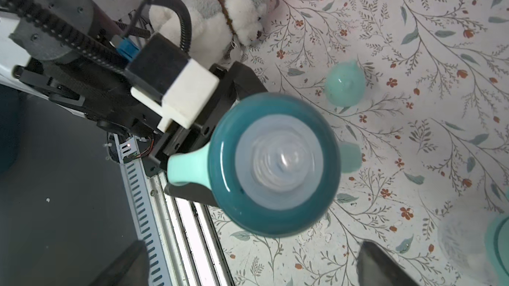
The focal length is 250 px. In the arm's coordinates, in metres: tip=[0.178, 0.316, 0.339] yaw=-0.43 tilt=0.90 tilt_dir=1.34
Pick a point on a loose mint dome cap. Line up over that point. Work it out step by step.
Loose mint dome cap: pixel (345, 84)
Where the gripper would land: (304, 238)
Offset right in the picture ≈ 0.083 m
Offset up in the picture ≈ 0.213 m
Picture right, in the arm's axes = (cos(yaw), sin(yaw)) = (cos(-0.43), sin(-0.43)) = (0.909, -0.417)
Picture up, in the arm's axes = (-sin(yaw), cos(yaw)) = (0.417, 0.909)
Move = offset right · picture right + offset up · picture up = 0.083 · (0.909, -0.417) + 0.213 · (0.417, 0.909) = (0.164, 0.159) m
New position = tip + move = (0.178, 0.316) + (0.164, 0.159) = (0.342, 0.475) m
Distance to move = √(0.164² + 0.159²) = 0.228 m
Lined up before the move (within 0.02 m)? 0.228 ≥ 0.02, so no
